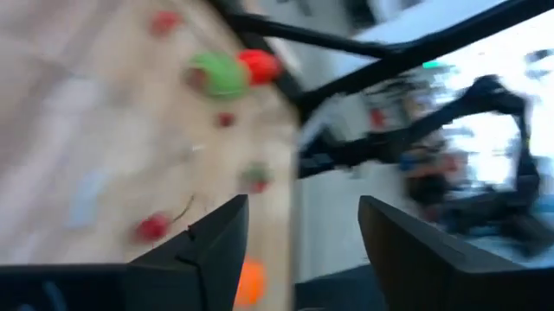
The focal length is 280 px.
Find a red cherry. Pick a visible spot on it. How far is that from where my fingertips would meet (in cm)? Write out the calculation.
Where the fingertips would meet: at (305, 207), depth ≈ 11.0 cm
Red cherry: at (152, 229), depth ≈ 25.3 cm
Ahead = object depth − fingertip depth = 25.3 − 11.0 = 14.3 cm
Right of the fingertips ≈ -12.5 cm
Down from the fingertips ≈ 4.6 cm
Total distance = √(ahead² + right² + down²) = √(14.3² + (-12.5)² + 4.6²) = 19.5 cm
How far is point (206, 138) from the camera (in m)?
0.350
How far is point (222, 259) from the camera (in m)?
0.072
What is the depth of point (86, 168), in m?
0.222
